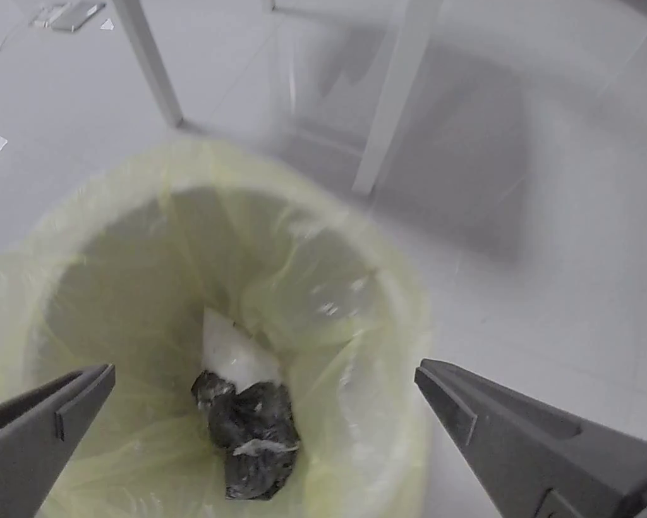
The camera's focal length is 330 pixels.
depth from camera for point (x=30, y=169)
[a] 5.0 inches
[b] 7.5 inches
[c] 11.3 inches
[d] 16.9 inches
[d]

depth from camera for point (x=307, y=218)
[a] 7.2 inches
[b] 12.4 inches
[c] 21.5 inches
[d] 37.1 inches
[a]

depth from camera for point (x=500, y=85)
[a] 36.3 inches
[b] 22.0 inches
[b]

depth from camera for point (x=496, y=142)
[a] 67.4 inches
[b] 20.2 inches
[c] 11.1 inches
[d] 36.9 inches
[b]

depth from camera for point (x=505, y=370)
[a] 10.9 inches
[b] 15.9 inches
[b]

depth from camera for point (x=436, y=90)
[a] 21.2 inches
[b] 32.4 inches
[a]

